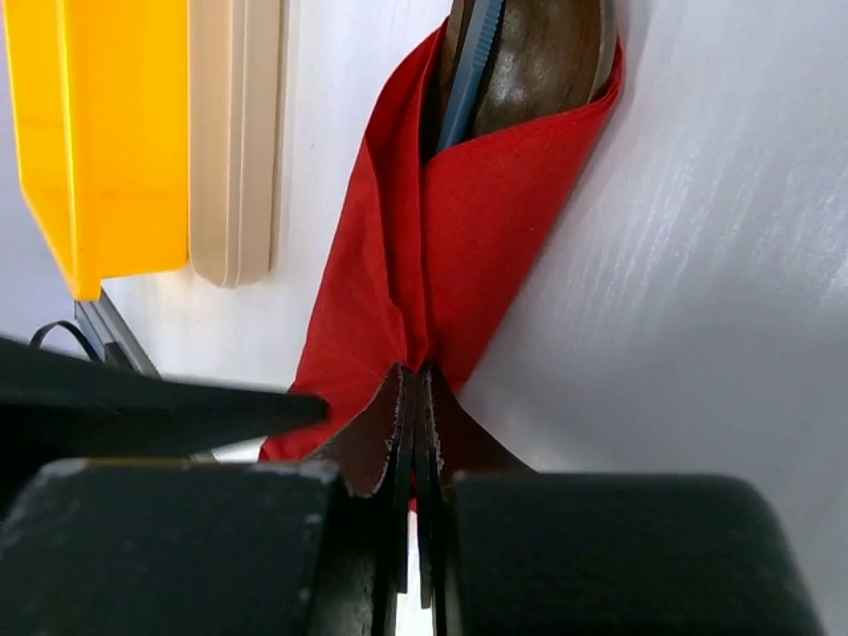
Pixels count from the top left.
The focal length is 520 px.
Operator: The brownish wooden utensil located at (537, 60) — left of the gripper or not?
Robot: no
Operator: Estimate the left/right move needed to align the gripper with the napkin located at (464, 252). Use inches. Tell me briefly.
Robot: From here, 0.5 inches right.
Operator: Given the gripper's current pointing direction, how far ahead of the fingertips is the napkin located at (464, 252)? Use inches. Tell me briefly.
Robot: Still 0.5 inches.
